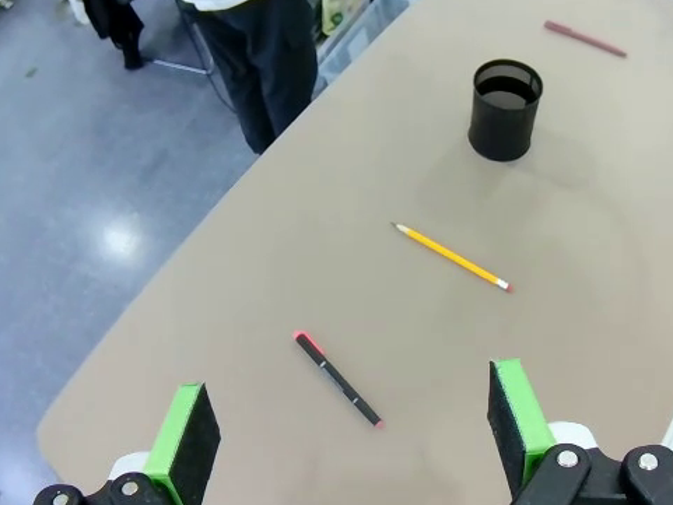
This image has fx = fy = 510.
Operator: Range to the spot at pixel <193, 81> (inches)? Answer in JSON.
Robot: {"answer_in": 84.5}
Operator: how much deeper in the frame is the spot at pixel <398, 104> than the spot at pixel <525, 283>
Use inches. Answer in JSON.
Robot: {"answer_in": 5.5}
Operator: Is the black pen at pixel <337, 378> less than 10in out from the lens? Answer in JSON.
Robot: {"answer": false}
Operator: how far the black pen at pixel <337, 378> from the spot at pixel <547, 455>
Use inches. Answer in JSON.
Robot: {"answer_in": 17.0}
Operator: For this image, is the camera closer to the spot at pixel <322, 200> or not, when compared with the spot at pixel <565, 484>? Answer in JSON.
Robot: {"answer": false}
Operator: The spot at pixel <391, 158> and the spot at pixel <547, 455>: which of them is farther from the lens? Answer in JSON.
Robot: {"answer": "spot at pixel <391, 158>"}
